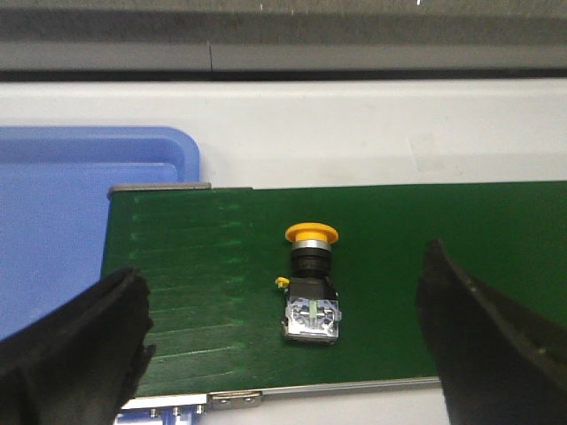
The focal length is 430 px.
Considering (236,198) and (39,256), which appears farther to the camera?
(39,256)

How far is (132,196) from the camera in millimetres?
334

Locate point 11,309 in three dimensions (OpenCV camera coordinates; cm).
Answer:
(-21.9, 9.4, 35.2)

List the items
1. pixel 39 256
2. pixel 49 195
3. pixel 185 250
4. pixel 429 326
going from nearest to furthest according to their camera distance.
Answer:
pixel 429 326
pixel 185 250
pixel 39 256
pixel 49 195

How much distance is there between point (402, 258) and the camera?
327 mm

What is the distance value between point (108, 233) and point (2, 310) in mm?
121

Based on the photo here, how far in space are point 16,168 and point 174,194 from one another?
182mm

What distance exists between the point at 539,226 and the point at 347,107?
0.736 feet

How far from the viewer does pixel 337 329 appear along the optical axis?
0.291m

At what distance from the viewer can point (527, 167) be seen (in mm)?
459

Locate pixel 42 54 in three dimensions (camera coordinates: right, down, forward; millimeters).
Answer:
(-241, -138, 436)

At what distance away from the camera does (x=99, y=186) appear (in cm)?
40.7

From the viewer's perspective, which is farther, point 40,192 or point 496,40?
point 496,40

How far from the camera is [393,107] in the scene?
48.7 cm

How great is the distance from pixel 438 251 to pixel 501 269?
10.37 inches

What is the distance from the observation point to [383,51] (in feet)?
1.516

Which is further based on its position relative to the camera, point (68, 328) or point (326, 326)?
point (326, 326)

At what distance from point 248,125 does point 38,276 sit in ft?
0.785

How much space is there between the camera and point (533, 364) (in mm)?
67

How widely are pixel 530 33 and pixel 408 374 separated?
366mm

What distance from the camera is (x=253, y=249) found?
0.322m

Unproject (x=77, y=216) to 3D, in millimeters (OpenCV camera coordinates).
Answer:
(-185, 21, 392)

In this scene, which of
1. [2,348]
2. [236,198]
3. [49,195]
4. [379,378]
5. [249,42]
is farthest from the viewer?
[249,42]
